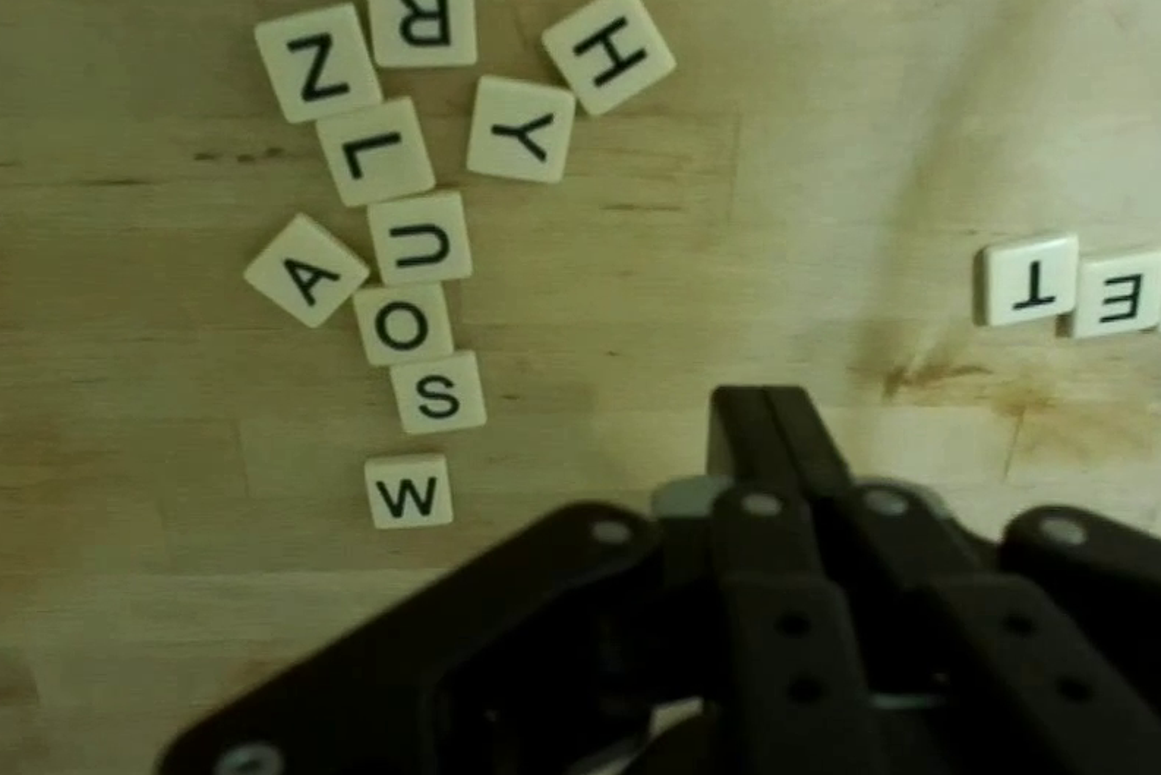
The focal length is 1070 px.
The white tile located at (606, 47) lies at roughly 7.7 inches from the camera.
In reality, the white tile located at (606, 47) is 0.7 inches wide.
